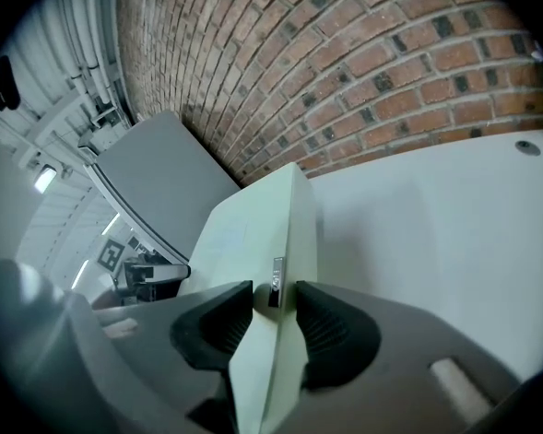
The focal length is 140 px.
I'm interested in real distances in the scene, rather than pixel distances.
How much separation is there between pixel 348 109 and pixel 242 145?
480mm

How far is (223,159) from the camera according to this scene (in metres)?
0.813

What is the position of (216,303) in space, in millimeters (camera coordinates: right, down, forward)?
(-32, 50, 70)

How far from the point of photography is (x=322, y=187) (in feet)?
1.364

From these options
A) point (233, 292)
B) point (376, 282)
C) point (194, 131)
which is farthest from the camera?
point (194, 131)

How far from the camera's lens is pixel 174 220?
607mm

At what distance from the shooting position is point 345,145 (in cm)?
35.9

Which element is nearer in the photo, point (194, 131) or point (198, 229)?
point (198, 229)

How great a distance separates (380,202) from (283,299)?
0.260m

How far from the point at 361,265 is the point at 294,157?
1.472 feet

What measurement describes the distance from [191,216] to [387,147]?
83.1 centimetres

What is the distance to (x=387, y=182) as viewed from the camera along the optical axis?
24.5 centimetres

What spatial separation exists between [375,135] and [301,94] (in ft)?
0.764

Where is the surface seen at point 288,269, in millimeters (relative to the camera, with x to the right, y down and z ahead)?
(14, 43, 110)

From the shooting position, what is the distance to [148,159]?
53.1cm

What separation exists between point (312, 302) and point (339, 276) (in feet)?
0.475

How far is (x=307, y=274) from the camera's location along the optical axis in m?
0.125

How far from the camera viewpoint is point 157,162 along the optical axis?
0.557m

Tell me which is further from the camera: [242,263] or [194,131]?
[194,131]

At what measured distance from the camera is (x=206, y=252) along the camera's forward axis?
19.8 centimetres

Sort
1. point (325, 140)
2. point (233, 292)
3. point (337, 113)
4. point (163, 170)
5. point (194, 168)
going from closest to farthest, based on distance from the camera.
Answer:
1. point (233, 292)
2. point (337, 113)
3. point (325, 140)
4. point (163, 170)
5. point (194, 168)

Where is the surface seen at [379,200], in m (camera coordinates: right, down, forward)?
(0.216, -0.032, 0.237)

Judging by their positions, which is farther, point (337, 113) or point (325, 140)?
point (325, 140)
